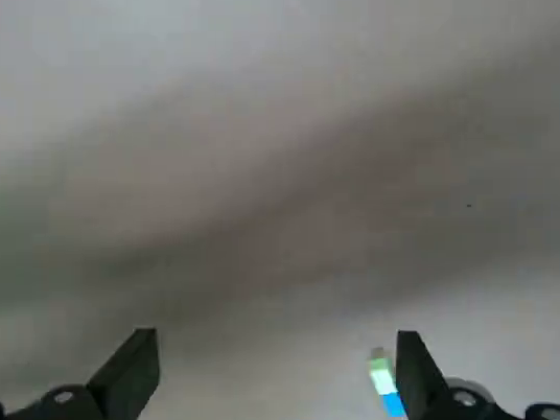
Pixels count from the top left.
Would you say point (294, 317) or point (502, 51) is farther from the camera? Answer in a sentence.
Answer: Between point (294, 317) and point (502, 51), the object deeper in the scene is point (294, 317).
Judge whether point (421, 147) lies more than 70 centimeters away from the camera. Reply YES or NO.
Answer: NO
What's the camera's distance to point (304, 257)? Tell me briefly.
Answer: The photo places point (304, 257) at a depth of 45.0 centimeters.
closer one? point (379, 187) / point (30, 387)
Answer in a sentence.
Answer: Looking at point (379, 187) and point (30, 387), what sits nearer the lens is point (379, 187).
